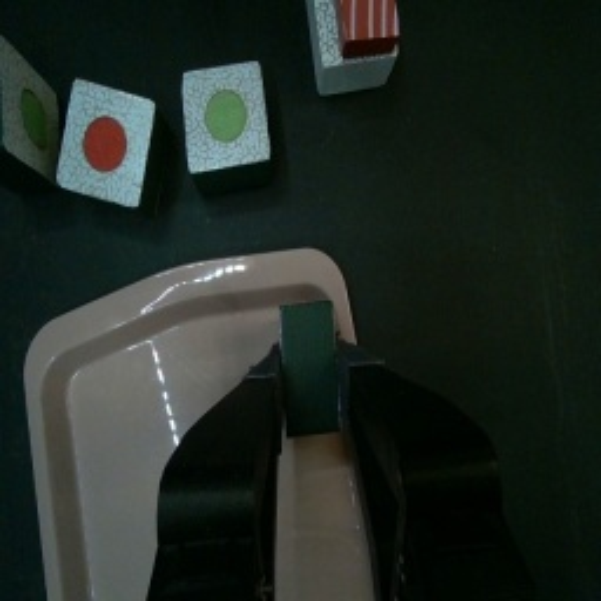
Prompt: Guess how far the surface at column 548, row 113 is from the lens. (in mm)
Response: 179 mm

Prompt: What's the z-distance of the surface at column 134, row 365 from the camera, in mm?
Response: 163 mm

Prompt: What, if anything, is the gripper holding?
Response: The gripper is holding a dark green rectangular block.

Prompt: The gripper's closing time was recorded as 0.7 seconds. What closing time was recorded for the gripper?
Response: 0.7 seconds

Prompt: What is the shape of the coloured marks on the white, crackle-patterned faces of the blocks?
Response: Round or slightly oval

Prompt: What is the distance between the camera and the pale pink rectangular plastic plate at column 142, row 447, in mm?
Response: 161 mm

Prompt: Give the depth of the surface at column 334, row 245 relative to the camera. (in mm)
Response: 171 mm

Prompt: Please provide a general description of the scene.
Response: A black two-fingered gripper is positioned over a pale, shallow plate on a dark surface, with a dark green piece between its fingers. Beyond the plate are several blocks resembling toy sushi, with white crackle-patterned faces bearing red or green marks. Another white piece topped with a red and white striped layer is partly visible at the upper edge.

